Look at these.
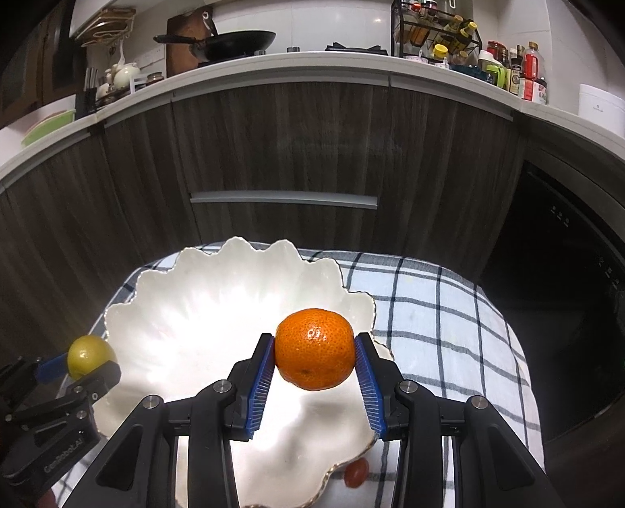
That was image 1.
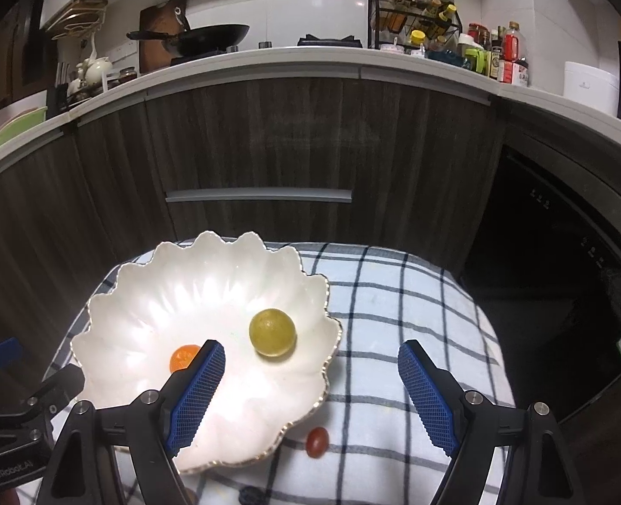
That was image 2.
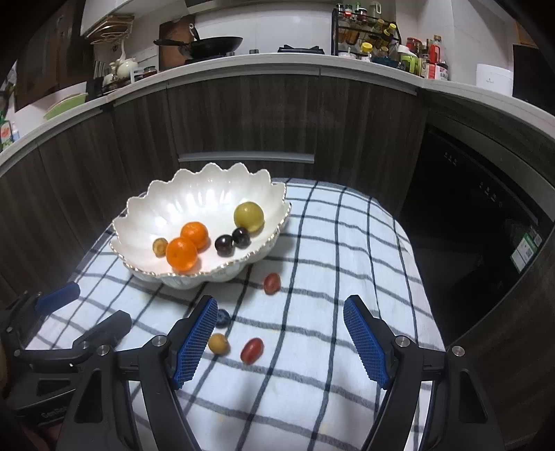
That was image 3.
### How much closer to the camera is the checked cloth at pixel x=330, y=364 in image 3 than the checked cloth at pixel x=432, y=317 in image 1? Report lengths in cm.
8.6 cm.

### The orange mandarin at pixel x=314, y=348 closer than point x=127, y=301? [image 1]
Yes.

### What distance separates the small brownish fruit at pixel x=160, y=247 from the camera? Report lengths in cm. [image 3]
28.4 cm.

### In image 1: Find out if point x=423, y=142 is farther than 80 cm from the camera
No.

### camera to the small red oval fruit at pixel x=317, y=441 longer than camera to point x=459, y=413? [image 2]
Yes.

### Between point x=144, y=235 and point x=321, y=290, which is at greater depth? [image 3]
Point x=144, y=235.

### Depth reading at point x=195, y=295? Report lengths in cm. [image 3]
25.7 cm.

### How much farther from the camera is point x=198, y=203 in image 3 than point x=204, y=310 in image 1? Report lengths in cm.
12.0 cm.

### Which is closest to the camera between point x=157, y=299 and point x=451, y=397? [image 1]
Point x=451, y=397.

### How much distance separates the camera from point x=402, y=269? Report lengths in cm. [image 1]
34.1 cm.

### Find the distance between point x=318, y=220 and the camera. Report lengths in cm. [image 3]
37.1 cm.

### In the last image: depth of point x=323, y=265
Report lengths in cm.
29.2 cm.

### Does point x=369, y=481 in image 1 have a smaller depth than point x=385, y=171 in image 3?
Yes.

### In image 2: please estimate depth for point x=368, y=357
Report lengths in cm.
26.3 cm.

